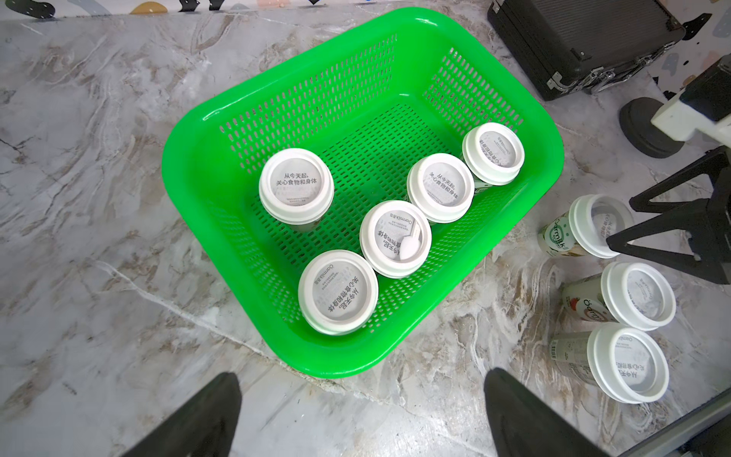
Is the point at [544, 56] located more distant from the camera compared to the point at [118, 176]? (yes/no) yes
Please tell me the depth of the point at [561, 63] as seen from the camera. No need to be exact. 16in
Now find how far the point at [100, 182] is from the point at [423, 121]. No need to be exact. 17in
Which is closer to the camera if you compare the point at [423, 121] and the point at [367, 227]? the point at [367, 227]
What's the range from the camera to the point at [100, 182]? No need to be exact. 12in
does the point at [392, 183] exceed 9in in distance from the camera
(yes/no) yes
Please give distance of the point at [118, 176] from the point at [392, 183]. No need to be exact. 13in
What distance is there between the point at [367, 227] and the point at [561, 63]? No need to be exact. 17in
